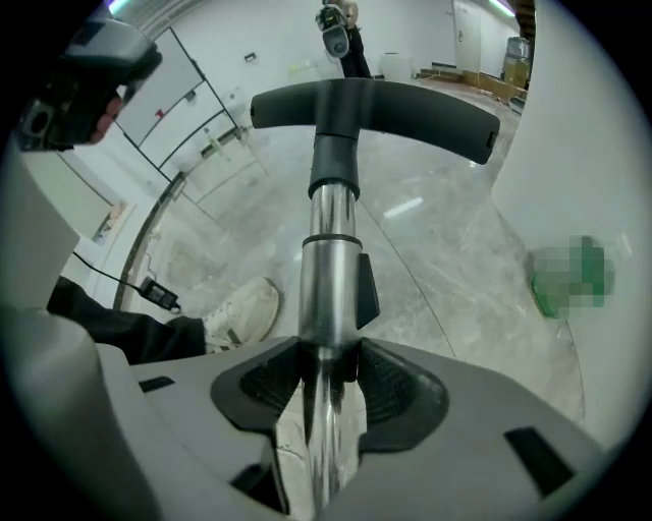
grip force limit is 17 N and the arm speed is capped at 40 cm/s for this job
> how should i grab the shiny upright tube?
grip it firmly around the shaft, since smooth metal can slip
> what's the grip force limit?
17 N
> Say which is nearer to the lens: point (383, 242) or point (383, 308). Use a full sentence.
Between point (383, 242) and point (383, 308), the one more in the foreground is point (383, 308).
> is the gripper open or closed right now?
closed around the metal tube
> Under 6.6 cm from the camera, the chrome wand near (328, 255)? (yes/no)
no
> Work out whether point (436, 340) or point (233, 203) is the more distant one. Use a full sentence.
Of point (436, 340) and point (233, 203), the camera is farther from point (233, 203).
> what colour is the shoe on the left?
white
